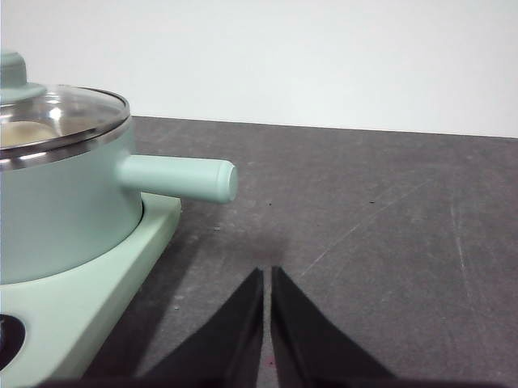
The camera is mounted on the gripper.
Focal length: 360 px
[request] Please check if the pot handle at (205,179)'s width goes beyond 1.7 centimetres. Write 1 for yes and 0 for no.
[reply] 1
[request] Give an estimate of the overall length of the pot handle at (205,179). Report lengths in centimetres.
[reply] 8.4 centimetres
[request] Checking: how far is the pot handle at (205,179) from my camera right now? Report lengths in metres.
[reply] 0.249 metres
